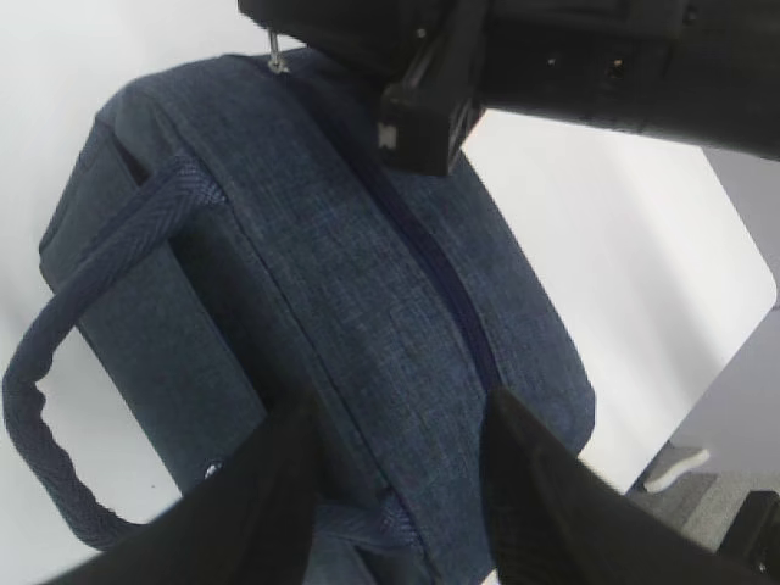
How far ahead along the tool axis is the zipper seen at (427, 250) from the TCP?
About 8.8 cm, forward only.
